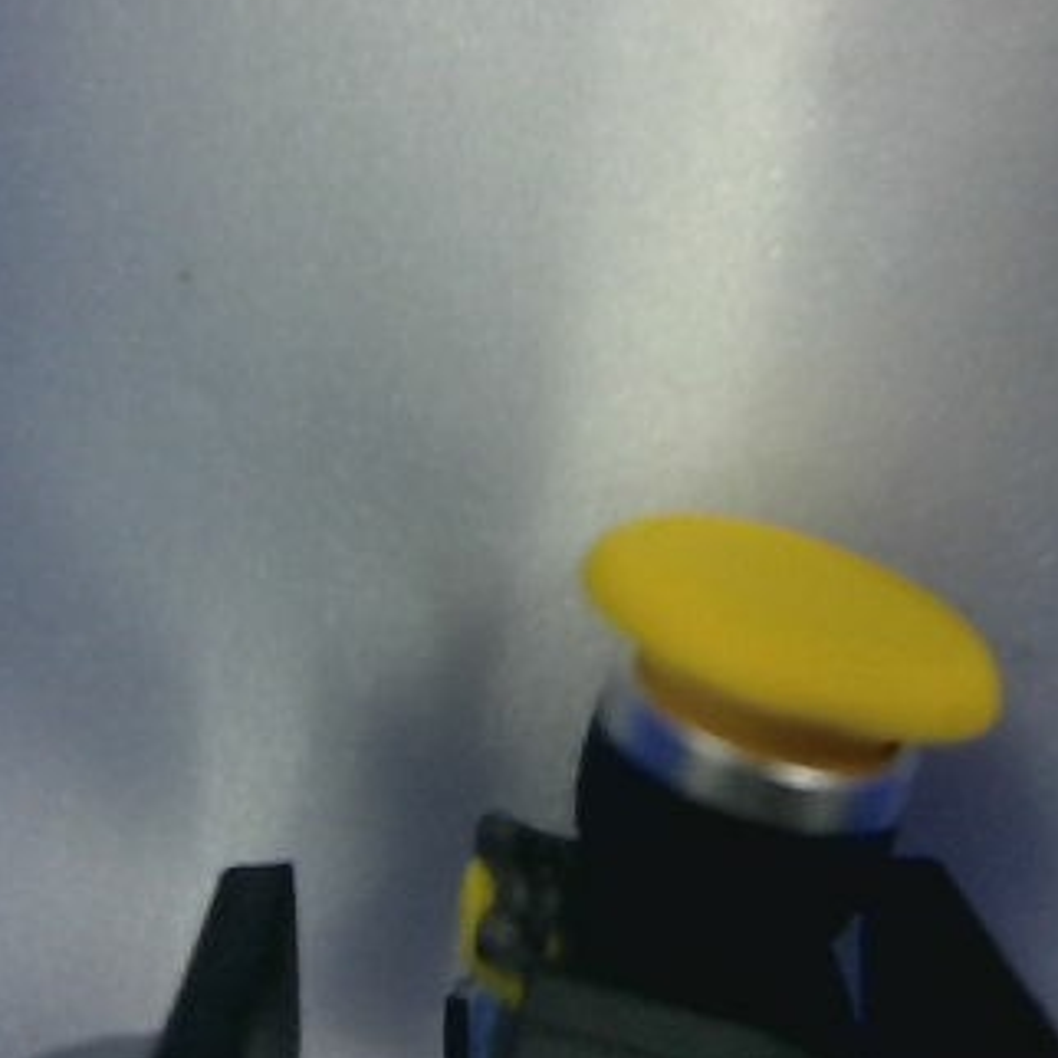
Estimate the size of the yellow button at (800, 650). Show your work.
Actual size ≈ 4.1 cm
Edges: (590, 586), (995, 711)
Size in the image = √((995 − 590)² + (711 − 586)²) = 424 px
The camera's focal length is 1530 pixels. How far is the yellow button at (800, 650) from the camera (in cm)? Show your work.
Depth = focal length × actual size / size in the image = 1530 × 4.1 / 424 = 14.8 cm
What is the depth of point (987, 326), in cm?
15.7
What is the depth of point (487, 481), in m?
0.164
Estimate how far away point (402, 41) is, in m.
0.157
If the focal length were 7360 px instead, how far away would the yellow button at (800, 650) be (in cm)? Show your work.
Depth = focal length × actual size / size in the image = 7360 × 4.1 / 424 = 71.2 cm
